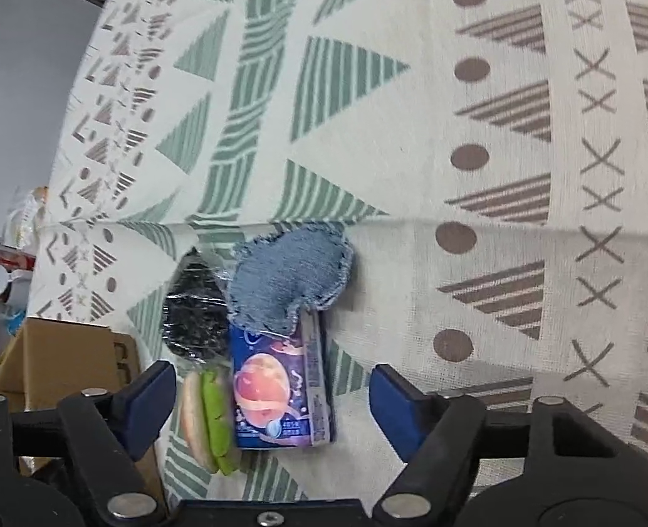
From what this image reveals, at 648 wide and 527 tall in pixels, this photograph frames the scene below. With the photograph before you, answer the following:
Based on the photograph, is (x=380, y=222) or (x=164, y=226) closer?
(x=380, y=222)

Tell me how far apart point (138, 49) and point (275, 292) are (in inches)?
15.15

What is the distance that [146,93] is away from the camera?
0.418 m

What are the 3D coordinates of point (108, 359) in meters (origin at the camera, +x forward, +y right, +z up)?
(0.321, -0.161, -0.074)

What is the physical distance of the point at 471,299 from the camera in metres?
0.188

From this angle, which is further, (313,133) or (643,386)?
(313,133)

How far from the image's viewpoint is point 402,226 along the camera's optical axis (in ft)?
0.677

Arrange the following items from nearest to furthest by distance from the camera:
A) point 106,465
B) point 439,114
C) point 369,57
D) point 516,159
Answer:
point 106,465
point 516,159
point 439,114
point 369,57

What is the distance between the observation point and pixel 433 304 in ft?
0.652

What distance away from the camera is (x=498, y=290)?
0.181 m

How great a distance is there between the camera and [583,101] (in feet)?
0.566

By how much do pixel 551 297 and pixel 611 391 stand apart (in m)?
0.044

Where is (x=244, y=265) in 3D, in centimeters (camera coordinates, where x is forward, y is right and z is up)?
(22.3, -3.8, -0.1)

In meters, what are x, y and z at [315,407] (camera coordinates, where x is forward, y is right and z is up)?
(0.211, -0.003, -0.067)

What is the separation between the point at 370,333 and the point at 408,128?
0.099m

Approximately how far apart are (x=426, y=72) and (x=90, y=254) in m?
0.361

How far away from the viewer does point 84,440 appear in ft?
0.228

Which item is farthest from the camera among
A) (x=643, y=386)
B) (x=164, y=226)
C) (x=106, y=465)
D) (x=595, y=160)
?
(x=164, y=226)

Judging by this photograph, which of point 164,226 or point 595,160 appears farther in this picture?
point 164,226

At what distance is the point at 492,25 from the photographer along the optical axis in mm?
201

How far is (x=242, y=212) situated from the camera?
271 mm

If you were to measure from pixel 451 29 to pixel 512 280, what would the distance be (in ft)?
0.429

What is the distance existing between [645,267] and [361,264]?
0.128 m
